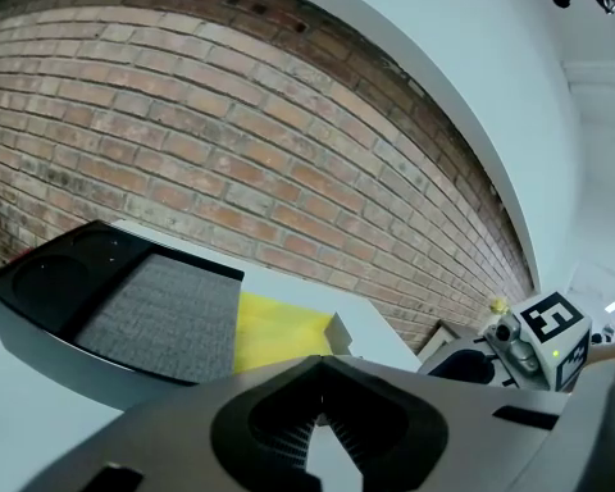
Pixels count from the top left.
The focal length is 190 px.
Q1. Range to pixel x=345, y=241, in mm? Format: JSON
A1. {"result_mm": 577}

Q2. the depth at pixel x=344, y=126, in mm? Format: JSON
A2. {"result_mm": 462}

Q3. Estimate the camera's range to pixel x=335, y=300. Answer in mm. Format: JSON
A3. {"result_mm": 544}

